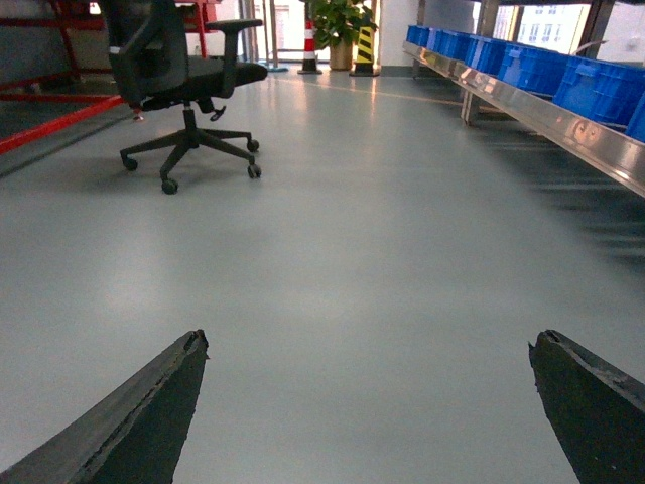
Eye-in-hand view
less depth (the spot at column 549, row 84 vs the spot at column 615, row 469)	spot at column 615, row 469
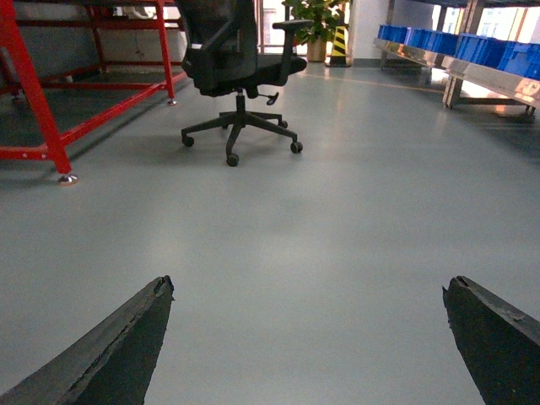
less depth (the spot at column 445, row 51 vs the spot at column 289, row 56)	spot at column 289, row 56
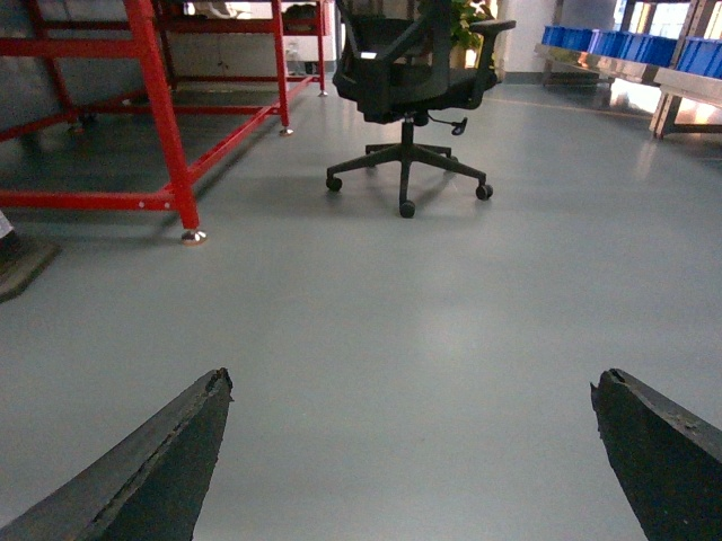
less depth (the spot at column 452, row 452 vs the spot at column 645, row 369)	spot at column 452, row 452
